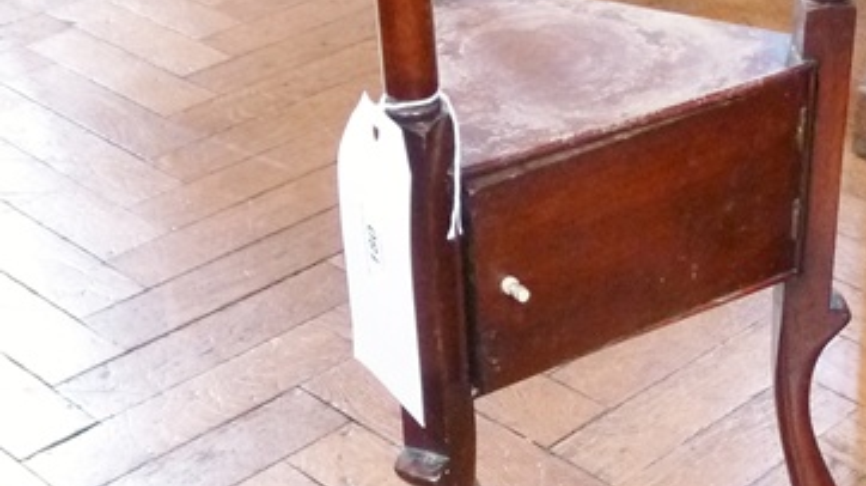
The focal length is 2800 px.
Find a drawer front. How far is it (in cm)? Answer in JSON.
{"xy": [635, 228], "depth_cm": 103.7}
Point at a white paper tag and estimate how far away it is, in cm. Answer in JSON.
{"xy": [381, 250], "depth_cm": 99.2}
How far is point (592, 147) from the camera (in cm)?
100.9
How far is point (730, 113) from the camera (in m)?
1.044
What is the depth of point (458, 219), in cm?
98.0
